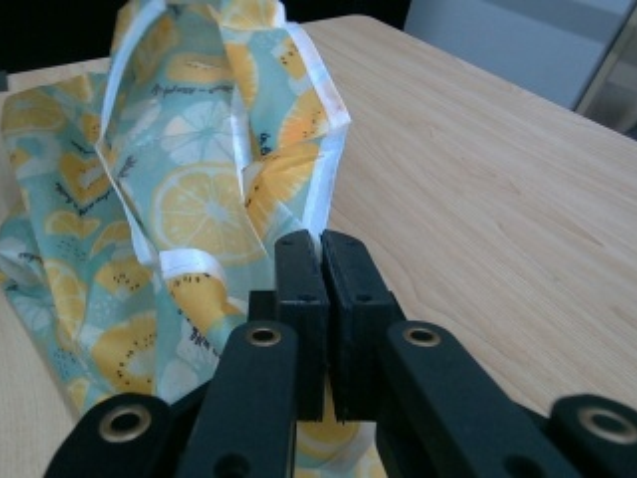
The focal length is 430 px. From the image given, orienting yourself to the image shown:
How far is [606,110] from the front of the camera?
1465 mm

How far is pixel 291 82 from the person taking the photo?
0.172 metres

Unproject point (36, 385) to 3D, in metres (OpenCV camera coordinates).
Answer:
(-0.147, 0.076, 0.212)

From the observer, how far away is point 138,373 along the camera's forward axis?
0.179 metres

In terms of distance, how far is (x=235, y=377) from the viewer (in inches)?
2.37

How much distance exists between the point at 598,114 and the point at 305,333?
5.523 ft

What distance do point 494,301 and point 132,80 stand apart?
0.822 ft

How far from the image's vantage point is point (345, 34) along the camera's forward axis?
2.021ft

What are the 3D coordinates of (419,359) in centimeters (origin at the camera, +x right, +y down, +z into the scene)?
(1.5, 1.8, 6.5)

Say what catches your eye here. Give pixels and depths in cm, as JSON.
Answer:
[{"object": "cloth", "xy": [186, 210], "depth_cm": 15.6}]

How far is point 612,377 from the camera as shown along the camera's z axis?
0.859 feet

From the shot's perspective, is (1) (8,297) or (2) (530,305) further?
(2) (530,305)

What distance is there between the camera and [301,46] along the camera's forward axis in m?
0.180

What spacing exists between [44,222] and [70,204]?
0.056ft

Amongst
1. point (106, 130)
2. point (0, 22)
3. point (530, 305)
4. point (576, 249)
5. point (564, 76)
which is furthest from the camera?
point (564, 76)

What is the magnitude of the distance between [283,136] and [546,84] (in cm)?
149.7

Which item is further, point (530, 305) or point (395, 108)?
point (395, 108)

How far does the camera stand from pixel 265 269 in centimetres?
13.1
